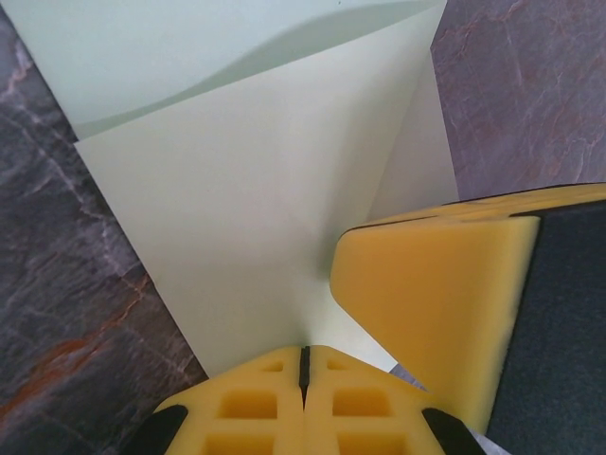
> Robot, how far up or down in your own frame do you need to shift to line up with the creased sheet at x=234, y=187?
1.8 inches up.
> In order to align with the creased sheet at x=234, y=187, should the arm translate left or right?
Left.
